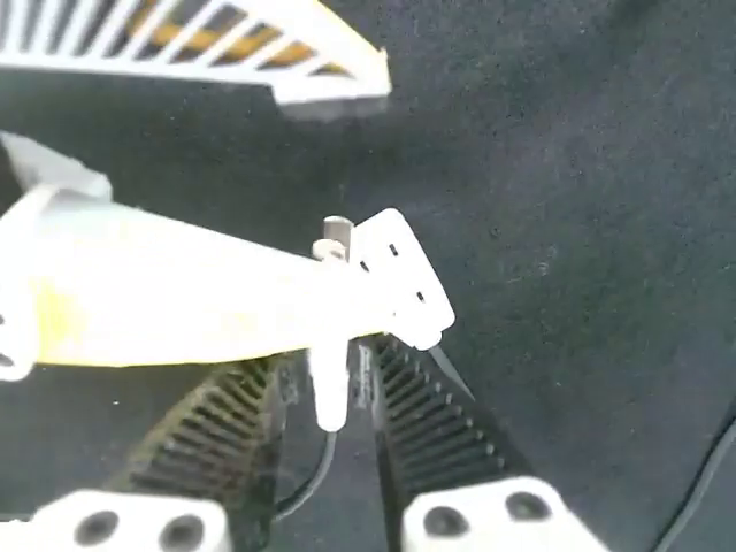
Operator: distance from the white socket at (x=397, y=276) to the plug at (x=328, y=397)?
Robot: Around 7.7 cm
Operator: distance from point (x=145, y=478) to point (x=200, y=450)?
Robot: Around 1.0 cm
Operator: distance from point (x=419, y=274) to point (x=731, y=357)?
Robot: Around 15.3 cm
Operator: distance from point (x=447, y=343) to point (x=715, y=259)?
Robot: Around 11.7 cm
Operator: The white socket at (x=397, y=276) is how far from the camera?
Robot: Around 19.1 cm
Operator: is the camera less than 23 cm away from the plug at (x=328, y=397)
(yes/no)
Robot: Yes
